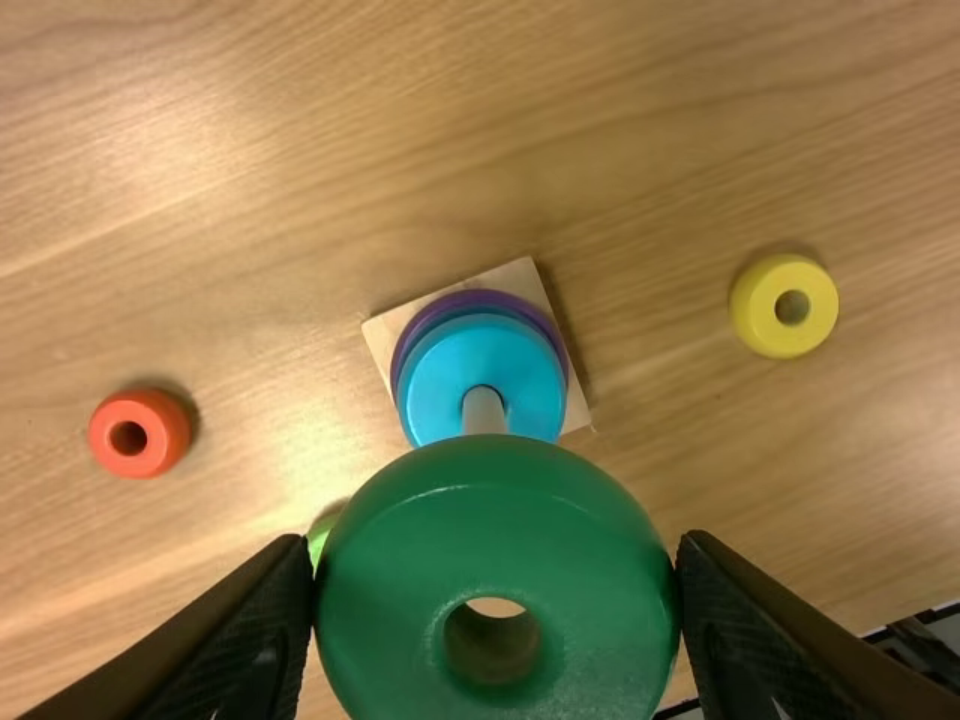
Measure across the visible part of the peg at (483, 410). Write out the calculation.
Physical size ≈ 1.4 cm
Endpoints: (462, 410), (503, 410)
Size in pixels = 503 − 462 = 41 px
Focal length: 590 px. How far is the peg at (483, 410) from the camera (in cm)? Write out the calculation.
Depth = focal length × physical size ÷ size in pixels = 590 × 1.4 ÷ 41 = 20.1 cm
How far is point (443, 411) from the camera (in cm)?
21.2
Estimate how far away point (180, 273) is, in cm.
27.9
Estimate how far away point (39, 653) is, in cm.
30.7
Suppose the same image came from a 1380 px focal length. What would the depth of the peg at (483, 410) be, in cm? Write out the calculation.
Depth = focal length × physical size ÷ size in pixels = 1380 × 1.4 ÷ 41 = 47.1 cm
